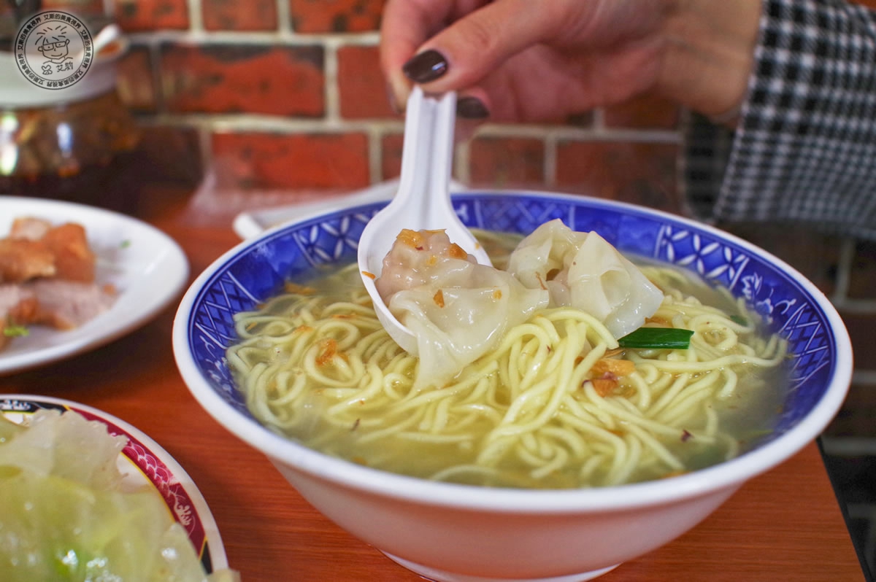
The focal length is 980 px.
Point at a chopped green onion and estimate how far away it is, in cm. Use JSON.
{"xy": [657, 338], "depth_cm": 28.1}
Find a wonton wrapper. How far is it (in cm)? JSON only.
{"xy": [585, 276], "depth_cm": 28.3}
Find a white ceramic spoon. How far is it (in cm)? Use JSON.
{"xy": [416, 200], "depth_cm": 33.2}
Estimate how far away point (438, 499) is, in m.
0.200
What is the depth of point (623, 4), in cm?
44.7
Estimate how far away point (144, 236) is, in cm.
42.7
